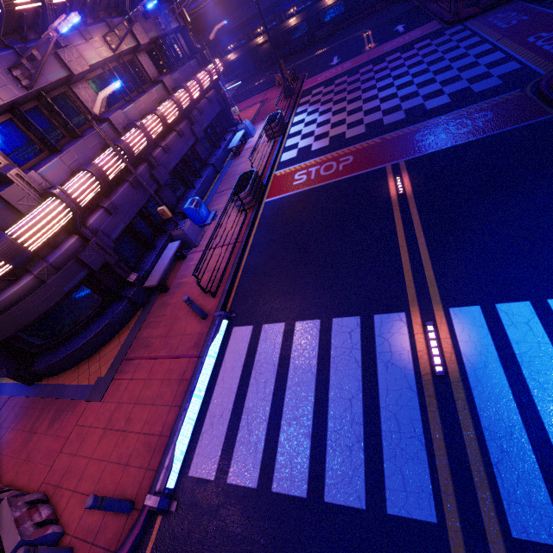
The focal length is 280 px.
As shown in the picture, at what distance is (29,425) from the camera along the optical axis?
30.2 feet

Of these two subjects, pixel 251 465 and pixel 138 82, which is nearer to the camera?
pixel 251 465

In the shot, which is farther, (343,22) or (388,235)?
(343,22)

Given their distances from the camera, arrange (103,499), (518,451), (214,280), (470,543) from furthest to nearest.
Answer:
(214,280) > (103,499) > (518,451) > (470,543)

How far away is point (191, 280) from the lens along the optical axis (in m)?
10.9

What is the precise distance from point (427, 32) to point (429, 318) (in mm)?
23909

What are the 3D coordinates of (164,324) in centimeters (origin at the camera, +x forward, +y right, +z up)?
(977, -395, -169)

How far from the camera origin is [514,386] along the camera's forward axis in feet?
15.8

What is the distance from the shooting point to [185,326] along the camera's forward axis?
30.3 ft

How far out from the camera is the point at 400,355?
19.5 feet

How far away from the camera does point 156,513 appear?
19.3 ft

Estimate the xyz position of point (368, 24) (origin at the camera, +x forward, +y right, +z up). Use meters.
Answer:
(29.83, 9.93, 27.17)

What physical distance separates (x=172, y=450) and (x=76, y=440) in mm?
3651

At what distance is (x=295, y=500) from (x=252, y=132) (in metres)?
20.8

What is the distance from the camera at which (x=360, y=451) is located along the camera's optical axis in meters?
5.12

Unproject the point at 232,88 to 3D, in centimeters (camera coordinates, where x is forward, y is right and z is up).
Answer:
(4003, -644, 2721)

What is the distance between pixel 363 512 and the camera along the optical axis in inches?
179

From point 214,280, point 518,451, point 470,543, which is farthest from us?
point 214,280

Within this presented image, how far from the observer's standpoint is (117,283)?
35.2 ft

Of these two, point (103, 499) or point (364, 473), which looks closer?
point (364, 473)

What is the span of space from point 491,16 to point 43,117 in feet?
79.7

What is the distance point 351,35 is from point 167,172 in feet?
97.1

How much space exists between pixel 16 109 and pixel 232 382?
10.9m
